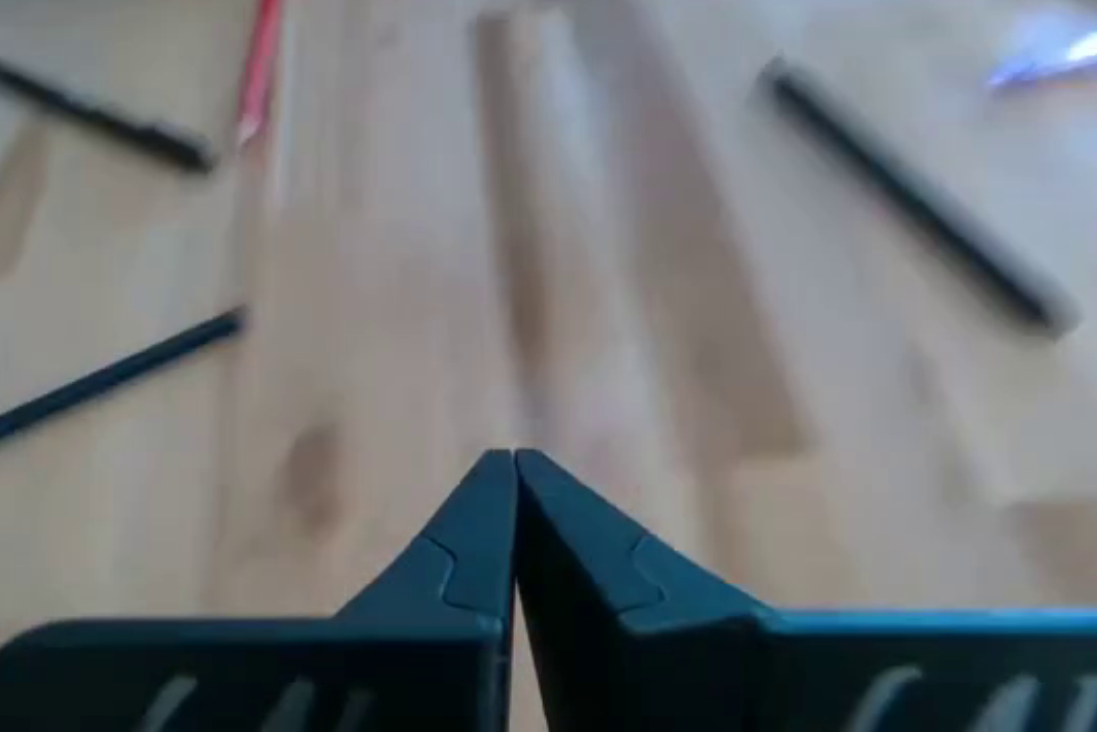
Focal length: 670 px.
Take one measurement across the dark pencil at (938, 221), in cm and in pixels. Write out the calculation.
True size ~ 14.7 cm
Endpoints: (763, 72), (1066, 329)
Apparent size = sqrt((1066 - 763)**2 + (329 - 72)**2) = 397 px
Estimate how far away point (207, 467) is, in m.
0.207
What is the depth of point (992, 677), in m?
0.035
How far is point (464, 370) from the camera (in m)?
0.219
